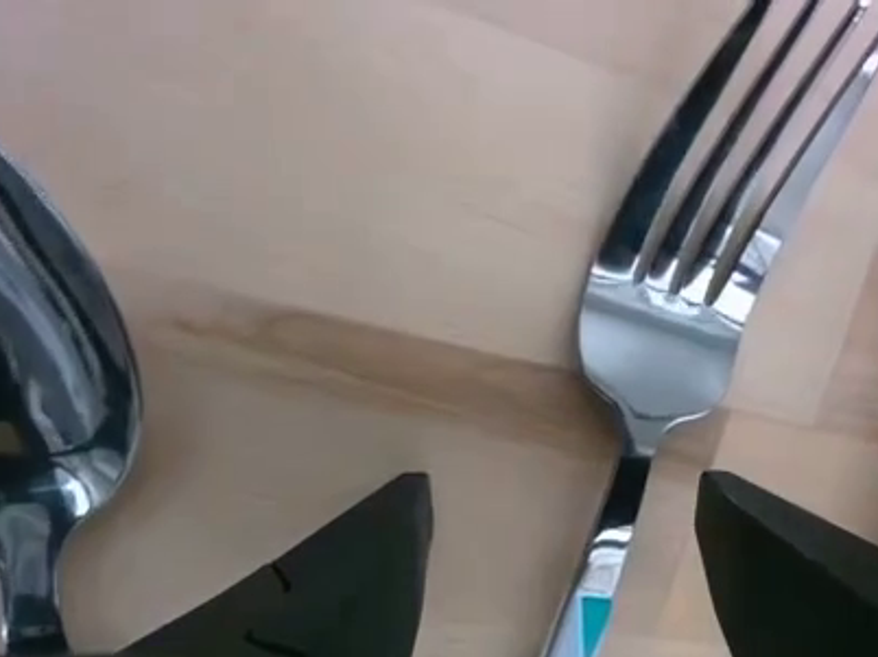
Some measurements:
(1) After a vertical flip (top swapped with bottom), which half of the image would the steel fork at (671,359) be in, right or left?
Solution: Right.
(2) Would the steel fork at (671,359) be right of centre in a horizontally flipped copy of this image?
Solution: No.
